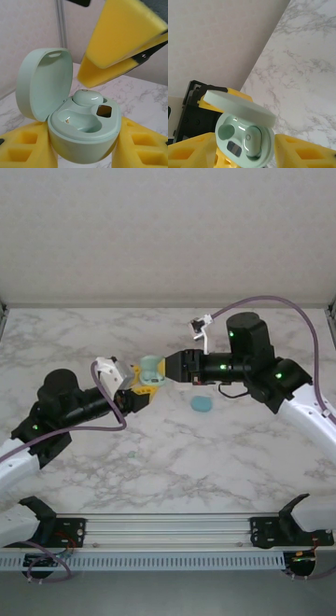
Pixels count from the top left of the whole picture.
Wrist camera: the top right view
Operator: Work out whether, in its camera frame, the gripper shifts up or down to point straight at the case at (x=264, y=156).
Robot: down
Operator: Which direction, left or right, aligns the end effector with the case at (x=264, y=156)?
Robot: right
